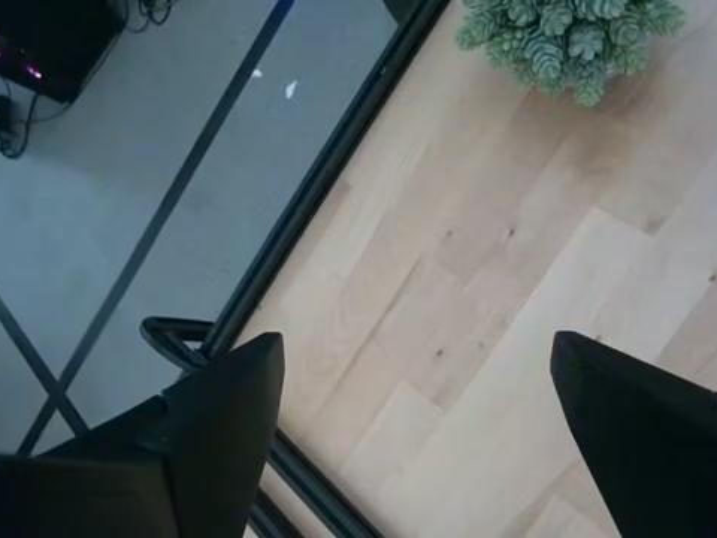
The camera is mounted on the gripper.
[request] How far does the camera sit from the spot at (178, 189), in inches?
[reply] Approx. 70.9 inches.
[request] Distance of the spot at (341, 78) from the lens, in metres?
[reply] Approx. 1.544 metres.
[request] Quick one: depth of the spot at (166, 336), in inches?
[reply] Approx. 18.9 inches.
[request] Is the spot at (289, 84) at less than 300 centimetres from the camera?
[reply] Yes.
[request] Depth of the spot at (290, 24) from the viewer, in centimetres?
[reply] Approx. 168.0 centimetres.
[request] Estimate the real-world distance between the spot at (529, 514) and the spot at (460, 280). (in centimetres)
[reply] Approx. 18.1 centimetres.
